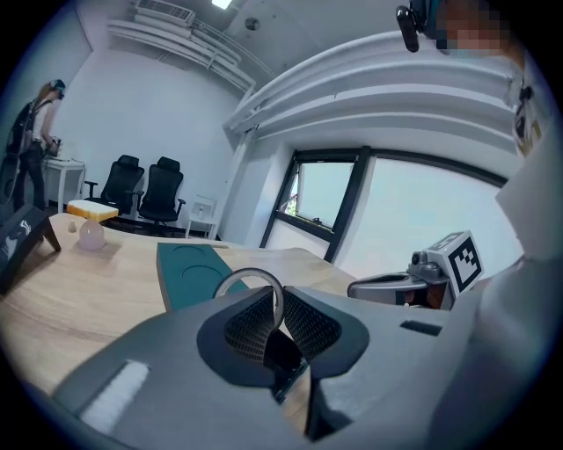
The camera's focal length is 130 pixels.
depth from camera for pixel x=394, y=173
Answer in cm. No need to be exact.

Roughly 91 centimeters.

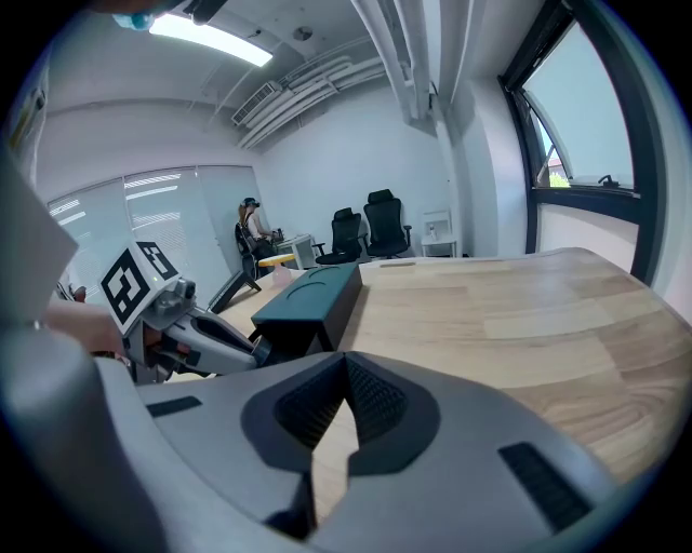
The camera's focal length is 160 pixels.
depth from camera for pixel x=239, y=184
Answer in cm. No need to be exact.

Roughly 244 centimeters.

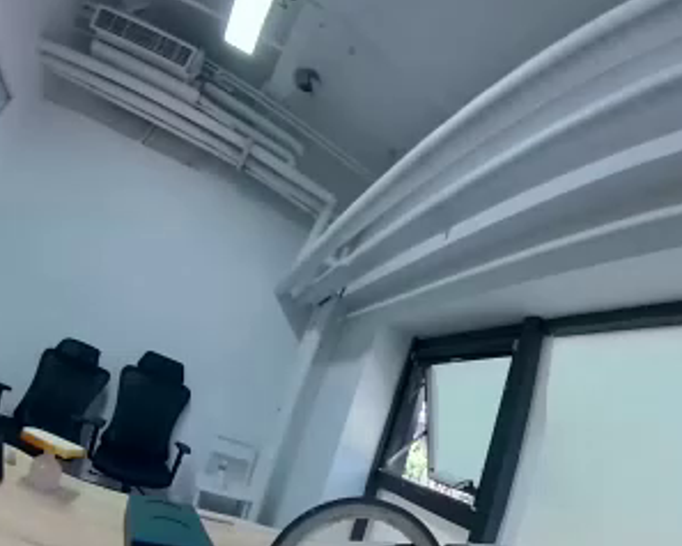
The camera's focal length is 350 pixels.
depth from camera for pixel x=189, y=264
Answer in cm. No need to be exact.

Roughly 289 centimeters.

